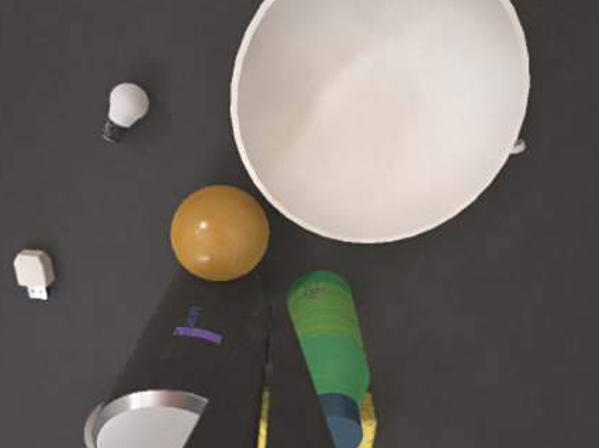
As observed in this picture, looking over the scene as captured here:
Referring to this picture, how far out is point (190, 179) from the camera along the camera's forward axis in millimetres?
242

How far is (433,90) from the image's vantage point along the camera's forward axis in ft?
0.704

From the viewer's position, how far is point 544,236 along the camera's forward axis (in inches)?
10.32

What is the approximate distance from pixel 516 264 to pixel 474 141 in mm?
115

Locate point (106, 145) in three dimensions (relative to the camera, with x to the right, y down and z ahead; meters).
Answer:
(-0.118, -0.049, 0.232)

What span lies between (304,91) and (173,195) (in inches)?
4.22

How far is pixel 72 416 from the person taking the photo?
337mm

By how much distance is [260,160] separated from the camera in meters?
0.205

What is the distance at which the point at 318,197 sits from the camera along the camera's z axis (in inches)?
8.89

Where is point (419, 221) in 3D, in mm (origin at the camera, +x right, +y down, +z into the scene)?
(69, -2, 216)

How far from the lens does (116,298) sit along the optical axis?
282 mm

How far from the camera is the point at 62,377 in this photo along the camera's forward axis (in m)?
0.316

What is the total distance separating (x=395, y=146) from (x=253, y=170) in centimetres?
9.1
